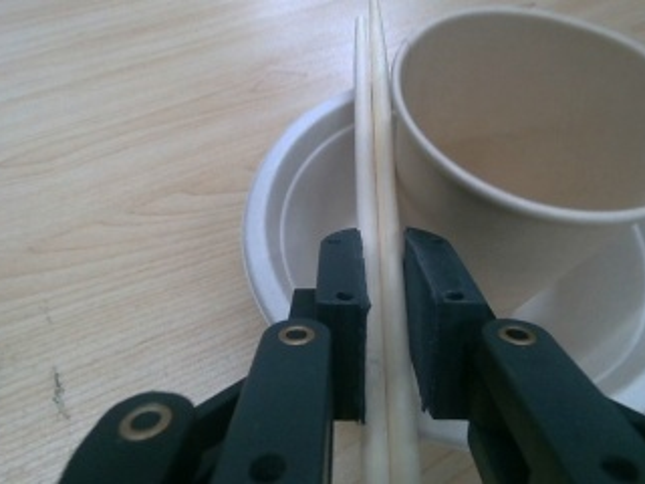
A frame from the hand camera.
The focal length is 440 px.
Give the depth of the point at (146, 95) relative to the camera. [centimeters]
23.6 cm

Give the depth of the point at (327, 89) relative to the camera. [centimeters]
24.0 cm

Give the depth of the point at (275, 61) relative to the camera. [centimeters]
25.4 cm

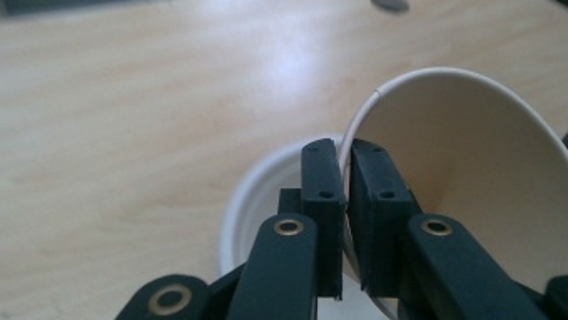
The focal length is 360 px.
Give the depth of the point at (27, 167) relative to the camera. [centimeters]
23.6 cm

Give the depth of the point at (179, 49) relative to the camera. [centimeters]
32.8 cm

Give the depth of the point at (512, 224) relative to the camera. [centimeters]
14.4 cm

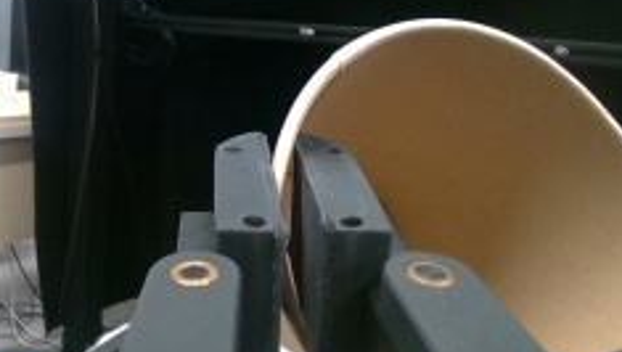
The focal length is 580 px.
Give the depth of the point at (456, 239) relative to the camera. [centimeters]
19.0 cm

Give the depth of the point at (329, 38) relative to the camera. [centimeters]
124.8 cm

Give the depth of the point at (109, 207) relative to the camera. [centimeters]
158.8 cm

